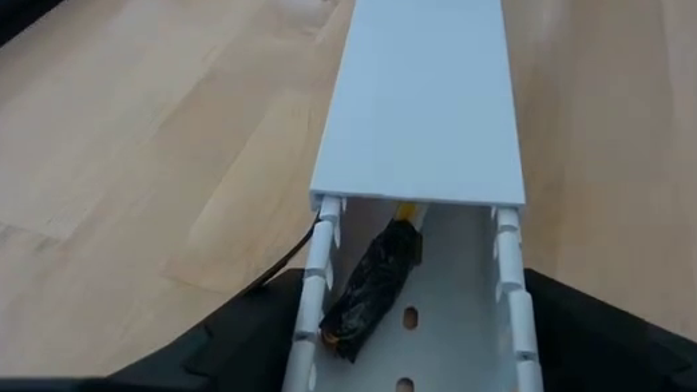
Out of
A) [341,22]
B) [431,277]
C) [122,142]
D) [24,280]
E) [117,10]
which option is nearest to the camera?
[431,277]

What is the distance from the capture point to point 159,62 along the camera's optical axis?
0.234 m

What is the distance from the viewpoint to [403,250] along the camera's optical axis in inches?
4.79

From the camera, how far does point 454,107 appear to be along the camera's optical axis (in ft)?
0.362

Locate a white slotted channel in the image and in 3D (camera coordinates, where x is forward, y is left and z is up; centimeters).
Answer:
[412, 371], at (11.9, -1.8, -4.9)

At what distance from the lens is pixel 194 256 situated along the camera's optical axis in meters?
0.159

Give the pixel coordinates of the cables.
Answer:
(375, 286)

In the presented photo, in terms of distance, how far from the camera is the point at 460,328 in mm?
126

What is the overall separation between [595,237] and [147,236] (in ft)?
0.538

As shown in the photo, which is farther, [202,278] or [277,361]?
[202,278]

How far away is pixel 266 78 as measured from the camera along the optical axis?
21.8 centimetres

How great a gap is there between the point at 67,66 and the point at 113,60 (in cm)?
2.4

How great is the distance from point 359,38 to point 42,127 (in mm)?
165

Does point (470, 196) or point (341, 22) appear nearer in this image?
point (470, 196)

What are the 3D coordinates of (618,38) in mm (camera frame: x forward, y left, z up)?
(217, -140, 82)

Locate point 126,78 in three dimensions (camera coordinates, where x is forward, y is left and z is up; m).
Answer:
(0.228, 0.112, 0.059)

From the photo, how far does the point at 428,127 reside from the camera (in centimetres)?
10.6

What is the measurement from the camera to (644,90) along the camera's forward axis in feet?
0.630
